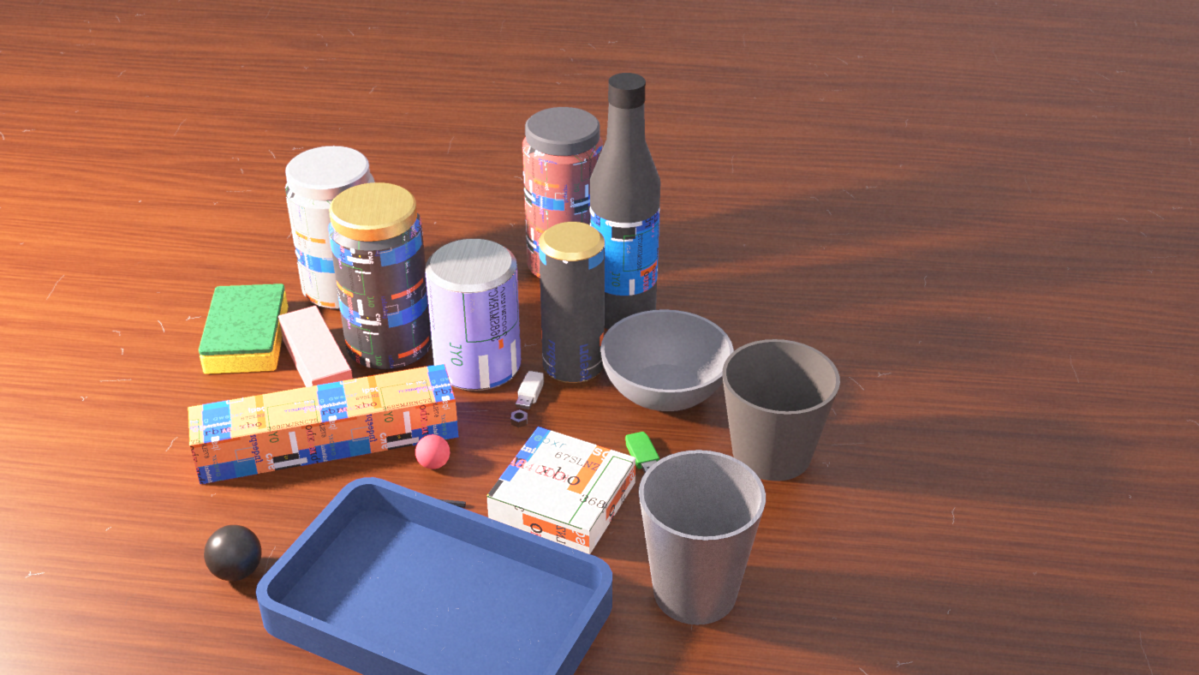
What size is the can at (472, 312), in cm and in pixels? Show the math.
True size ≈ 12.6 cm
Edges: (470, 239), (476, 389)
Size in pixels = √((476 - 470)² + (389 - 239)²) = 150 px
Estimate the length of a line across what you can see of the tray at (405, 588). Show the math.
True size ≈ 22.4 cm
Edges: (290, 547), (585, 653)
Size in pixels = √((585 - 290)² + (653 - 547)²) = 313 px
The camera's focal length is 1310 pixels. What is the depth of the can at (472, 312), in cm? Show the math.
Depth = focal length · true size / size in pixels = 1310 · 12.6 / 150 = 110.0 cm
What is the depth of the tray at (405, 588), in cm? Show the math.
Depth = focal length · true size / size in pixels = 1310 · 22.4 / 313 = 93.8 cm
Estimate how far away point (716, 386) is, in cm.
105.5
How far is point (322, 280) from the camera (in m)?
1.17
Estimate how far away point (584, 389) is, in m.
1.10
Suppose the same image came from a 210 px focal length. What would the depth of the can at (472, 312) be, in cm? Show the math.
Depth = focal length · true size / size in pixels = 210 · 12.6 / 150 = 17.6 cm
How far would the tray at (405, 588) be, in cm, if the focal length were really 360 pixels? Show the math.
Depth = focal length · true size / size in pixels = 360 · 22.4 / 313 = 25.8 cm
